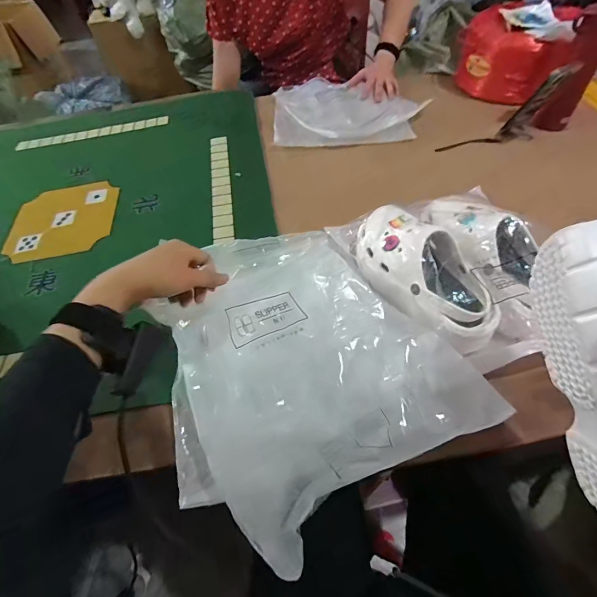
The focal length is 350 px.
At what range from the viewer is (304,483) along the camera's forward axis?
0.389m

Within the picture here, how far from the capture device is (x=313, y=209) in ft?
2.360

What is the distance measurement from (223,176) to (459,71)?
0.652 meters

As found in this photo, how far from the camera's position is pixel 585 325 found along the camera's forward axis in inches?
10.13

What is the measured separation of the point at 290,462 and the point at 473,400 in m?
0.207

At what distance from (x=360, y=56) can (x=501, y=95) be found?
539 millimetres

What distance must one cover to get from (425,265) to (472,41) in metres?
0.685

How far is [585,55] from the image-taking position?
651mm

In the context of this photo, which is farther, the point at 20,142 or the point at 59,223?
the point at 20,142

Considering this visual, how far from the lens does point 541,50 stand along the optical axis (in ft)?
2.454

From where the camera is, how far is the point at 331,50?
1.044 m

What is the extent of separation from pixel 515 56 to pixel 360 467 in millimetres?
920

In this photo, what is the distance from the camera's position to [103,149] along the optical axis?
2.734 ft

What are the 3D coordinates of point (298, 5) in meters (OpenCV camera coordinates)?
(0.001, -0.767, 0.917)

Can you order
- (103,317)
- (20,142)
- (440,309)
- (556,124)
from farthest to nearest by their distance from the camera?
(20,142), (556,124), (440,309), (103,317)

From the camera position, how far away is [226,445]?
0.381m

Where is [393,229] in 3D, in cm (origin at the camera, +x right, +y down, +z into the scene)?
(14.1, -10.3, 52.5)

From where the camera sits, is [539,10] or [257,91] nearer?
[539,10]

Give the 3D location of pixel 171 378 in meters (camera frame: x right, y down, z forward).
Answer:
(-0.166, 0.104, 0.461)

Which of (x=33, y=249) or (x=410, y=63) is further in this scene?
(x=410, y=63)

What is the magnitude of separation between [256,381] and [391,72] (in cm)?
91.2

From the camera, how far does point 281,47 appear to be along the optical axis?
3.322 feet

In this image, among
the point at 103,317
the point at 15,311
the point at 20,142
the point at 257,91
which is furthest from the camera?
the point at 257,91
